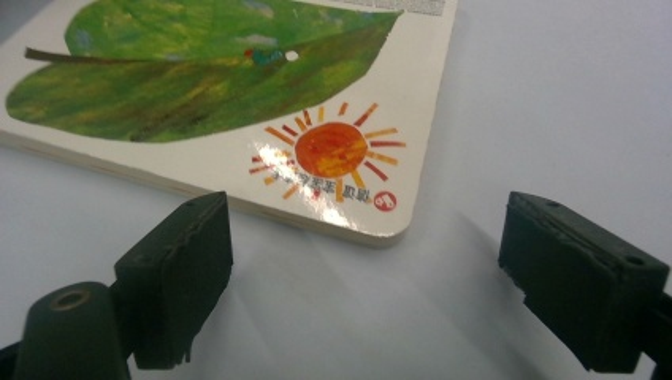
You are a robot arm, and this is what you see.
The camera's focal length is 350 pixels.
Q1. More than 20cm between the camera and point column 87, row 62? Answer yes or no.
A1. No.

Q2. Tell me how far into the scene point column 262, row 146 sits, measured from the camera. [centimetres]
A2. About 12cm from the camera.

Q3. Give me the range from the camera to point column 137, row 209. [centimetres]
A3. It's 12cm away.

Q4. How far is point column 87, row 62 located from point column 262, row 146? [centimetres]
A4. Around 9cm.

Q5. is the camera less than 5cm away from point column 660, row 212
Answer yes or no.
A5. No.

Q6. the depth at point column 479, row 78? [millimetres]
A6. 143mm.

